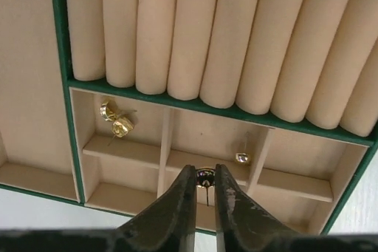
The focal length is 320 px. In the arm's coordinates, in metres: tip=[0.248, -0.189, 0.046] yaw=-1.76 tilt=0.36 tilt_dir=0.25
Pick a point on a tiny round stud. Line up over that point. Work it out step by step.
Tiny round stud: at (205, 176)
Where the gripper would land: (214, 136)
Error right in the image ≈ 0.000 m
Error up in the image ≈ -0.002 m
Image right, in the arm's axes = (cos(yaw), sin(yaw)) = (cos(-1.76), sin(-1.76)) = (-0.188, -0.982)
Image up, in the arm's axes = (-sin(yaw), cos(yaw)) = (0.982, -0.188)
Move = error right × image right + error up × image up = 0.000 × (-0.188, -0.982) + (-0.002) × (0.982, -0.188) = (-0.002, 0.000) m
Goal = tip + move = (0.248, -0.189) + (-0.002, 0.000) = (0.246, -0.189) m
Length of the move = √((-0.002)² + 0.000²) = 0.002 m
Already lined up (within 0.02 m)? 0.002 < 0.02, so yes
